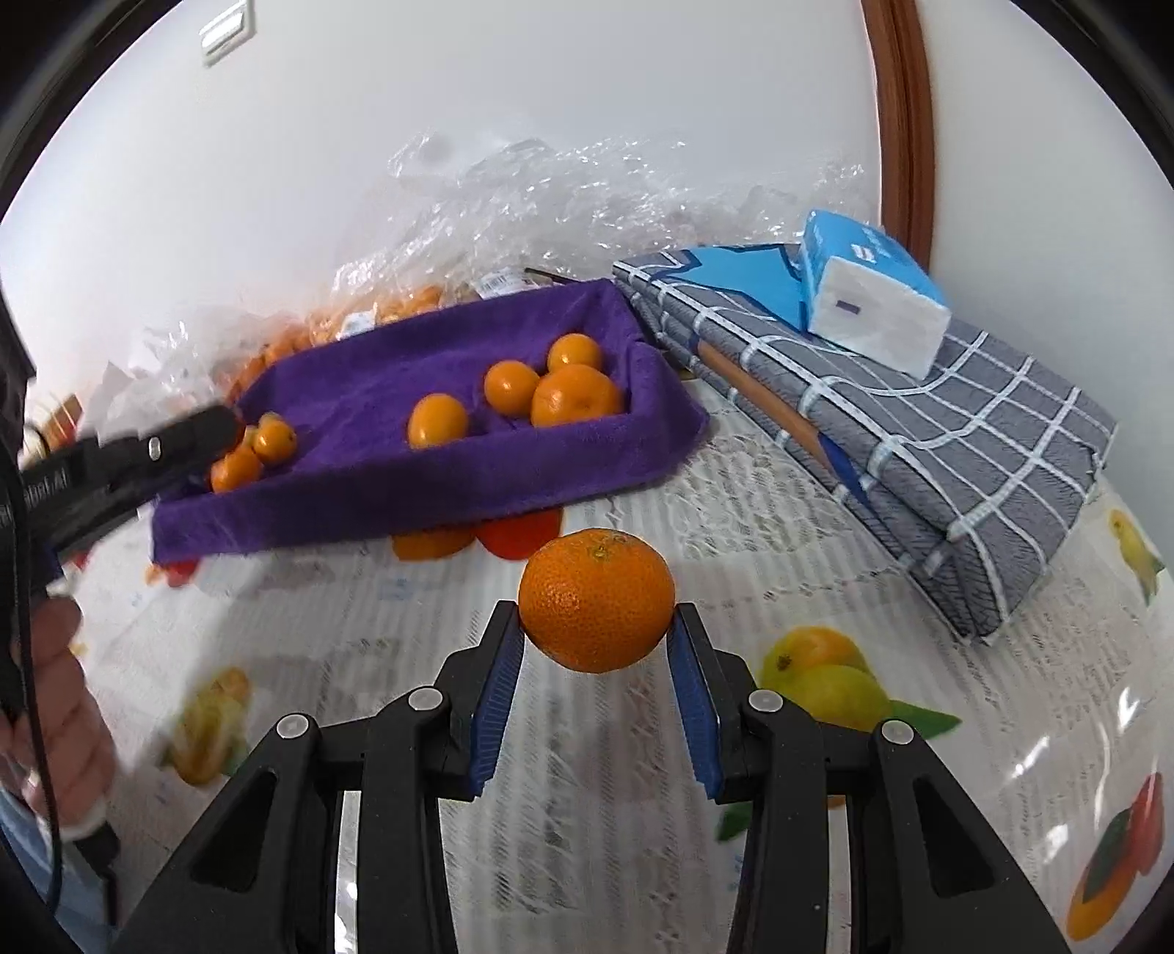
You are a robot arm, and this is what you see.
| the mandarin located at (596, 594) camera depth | 10.3 cm. |
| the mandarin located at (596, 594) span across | 3.9 cm. |
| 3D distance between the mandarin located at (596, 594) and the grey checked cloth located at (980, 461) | 19.6 cm. |
